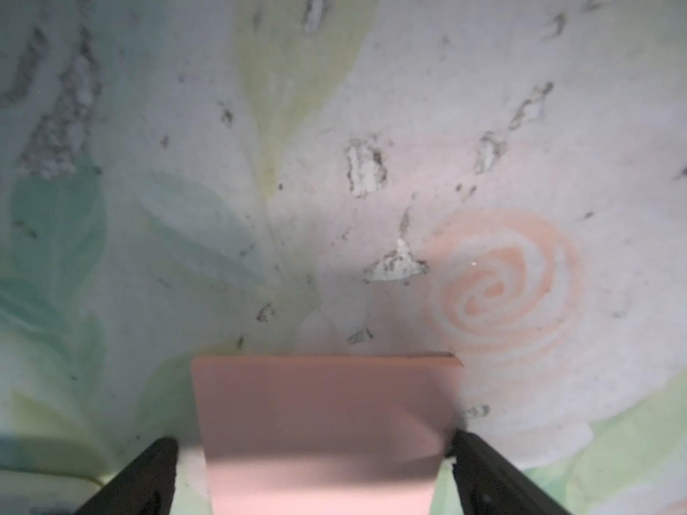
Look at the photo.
I'd like to know which is nearer the camera: pixel column 9, row 113 or pixel column 153, row 371. Return JSON. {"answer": "pixel column 9, row 113"}
I'd like to know which is nearer the camera: pixel column 398, row 154 or pixel column 506, row 385. Return JSON. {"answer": "pixel column 398, row 154"}
Are the camera and pixel column 604, row 347 separated by more than 0.038 m? Return JSON. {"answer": true}
What's the distance from my viewpoint to pixel column 408, row 277 in m? Roughly is fine. Return JSON. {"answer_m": 0.08}
Looking at this photo, what's the depth of pixel column 334, row 239 in m? Roughly is fine. Return JSON. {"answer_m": 0.07}
